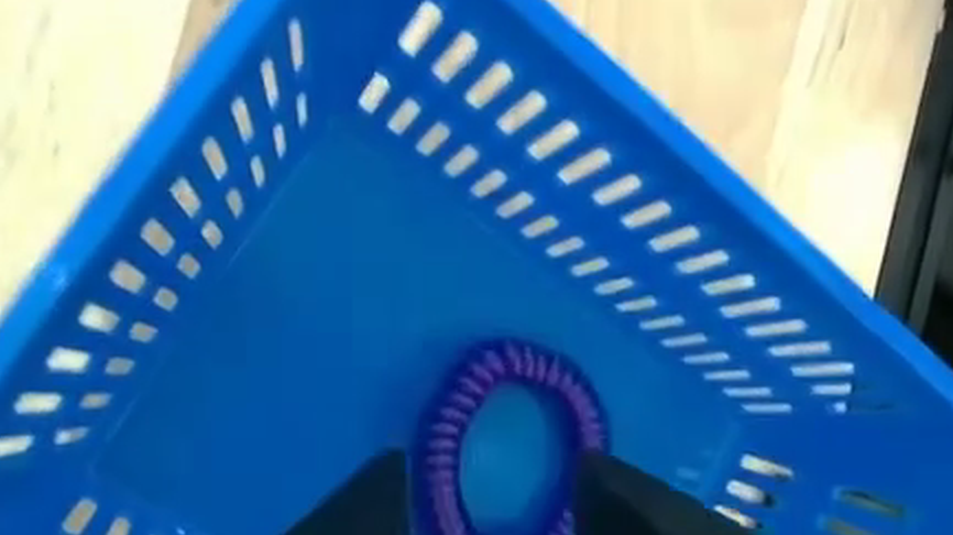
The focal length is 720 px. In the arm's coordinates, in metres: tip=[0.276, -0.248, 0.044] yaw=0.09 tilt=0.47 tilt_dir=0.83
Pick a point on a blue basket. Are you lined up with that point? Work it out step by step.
Blue basket: pixel (406, 186)
Where the gripper would land: (410, 435)
Error right in the image: about 0.001 m
Error up in the image: about 0.051 m
Image right, in the arm's axes = (cos(yaw), sin(yaw)) = (cos(0.09), sin(0.09)) = (0.996, 0.090)
Image up, in the arm's axes = (-sin(yaw), cos(yaw)) = (-0.090, 0.996)
Move = error right * image right + error up * image up = 0.001 * (0.996, 0.090) + 0.051 * (-0.090, 0.996) = (-0.004, 0.051) m
Target = tip + move = (0.276, -0.248) + (-0.004, 0.051) = (0.272, -0.197) m
Distance to move = sqrt((-0.004)^2 + 0.051^2) = 0.051 m
Lined up (within 0.02 m)? 0.051 >= 0.02, so no
